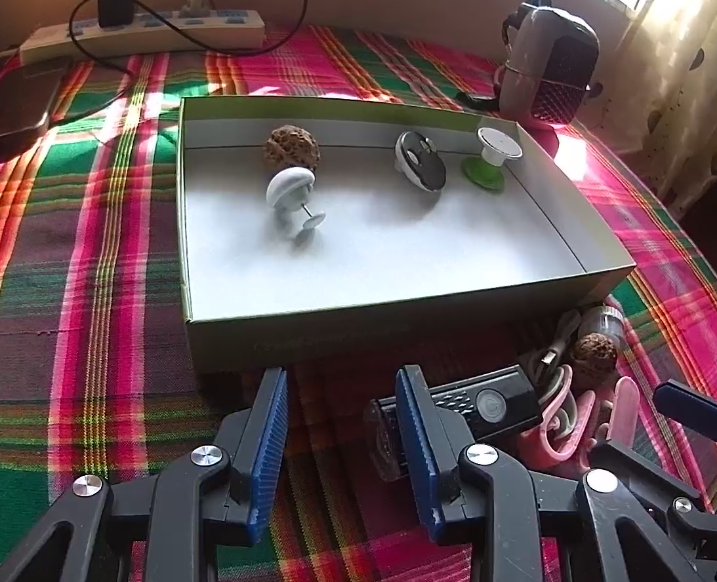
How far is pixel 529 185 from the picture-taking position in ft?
0.910

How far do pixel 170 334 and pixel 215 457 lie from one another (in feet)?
0.268

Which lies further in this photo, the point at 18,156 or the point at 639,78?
the point at 639,78

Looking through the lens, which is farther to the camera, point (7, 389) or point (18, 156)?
point (18, 156)

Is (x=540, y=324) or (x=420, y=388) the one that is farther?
(x=540, y=324)

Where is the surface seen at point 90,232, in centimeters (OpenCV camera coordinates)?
(-12.9, -2.7, 16.3)

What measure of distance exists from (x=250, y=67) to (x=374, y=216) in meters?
0.208

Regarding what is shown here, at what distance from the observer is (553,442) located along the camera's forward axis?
14.5cm

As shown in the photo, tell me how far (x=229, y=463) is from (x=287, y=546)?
5.8 cm

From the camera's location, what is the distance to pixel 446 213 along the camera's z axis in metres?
0.235

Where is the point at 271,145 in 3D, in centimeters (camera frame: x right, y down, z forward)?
(-4.5, -7.6, 19.7)

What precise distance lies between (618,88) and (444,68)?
46.8cm

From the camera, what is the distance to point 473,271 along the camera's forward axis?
0.690 feet

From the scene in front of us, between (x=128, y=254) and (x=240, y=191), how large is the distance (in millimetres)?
68

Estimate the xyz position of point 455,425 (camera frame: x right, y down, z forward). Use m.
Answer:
(0.024, 0.032, 0.092)

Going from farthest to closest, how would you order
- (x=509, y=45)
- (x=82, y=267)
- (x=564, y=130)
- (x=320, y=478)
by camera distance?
(x=564, y=130) → (x=509, y=45) → (x=82, y=267) → (x=320, y=478)

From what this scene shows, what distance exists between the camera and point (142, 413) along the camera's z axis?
123 millimetres

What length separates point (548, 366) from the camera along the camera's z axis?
16.0cm

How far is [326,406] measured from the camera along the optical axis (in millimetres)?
145

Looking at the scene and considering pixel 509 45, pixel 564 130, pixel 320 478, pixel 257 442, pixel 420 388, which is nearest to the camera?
pixel 257 442

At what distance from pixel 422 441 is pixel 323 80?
0.325 meters

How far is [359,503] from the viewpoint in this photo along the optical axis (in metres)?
0.126

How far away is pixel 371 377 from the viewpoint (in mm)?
157
